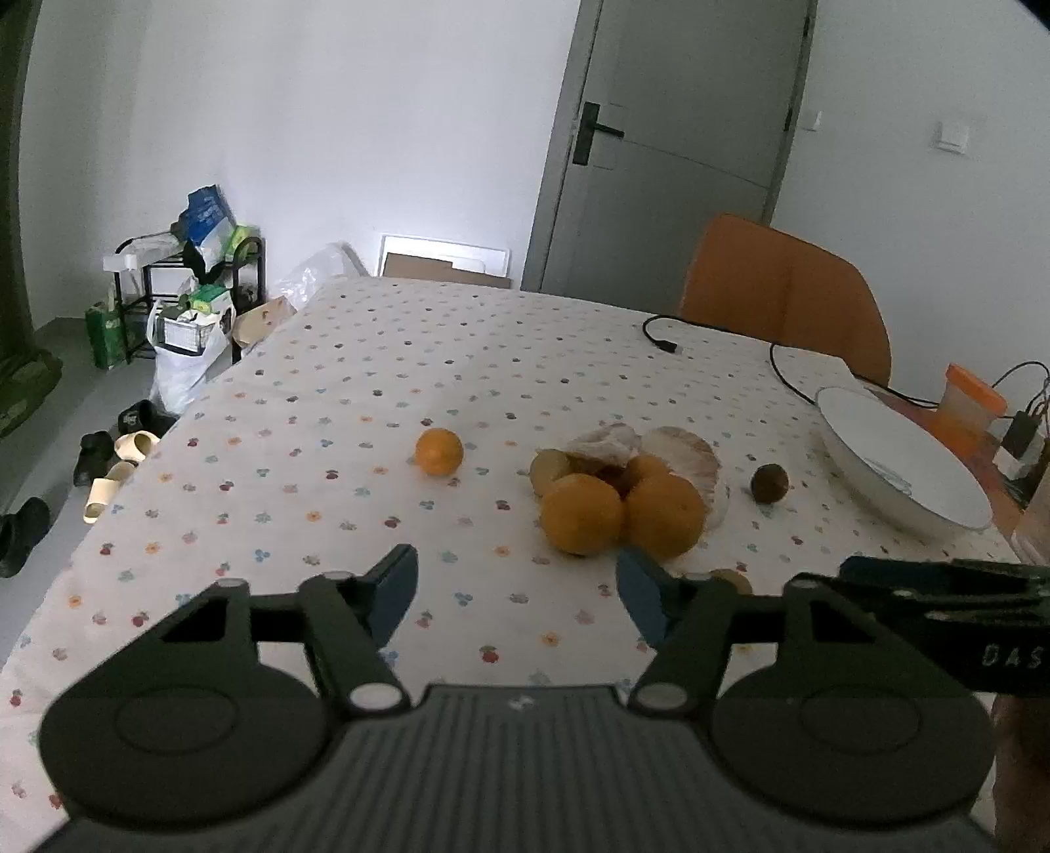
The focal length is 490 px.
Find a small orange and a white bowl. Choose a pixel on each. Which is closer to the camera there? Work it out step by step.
Small orange: at (439, 448), depth ≈ 24.3 cm
White bowl: at (887, 457), depth ≈ 37.1 cm
Depths: 24.3 < 37.1
Closer to the camera: small orange
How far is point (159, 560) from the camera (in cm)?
16.2
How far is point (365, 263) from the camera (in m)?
1.623
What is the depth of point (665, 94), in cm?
131.7
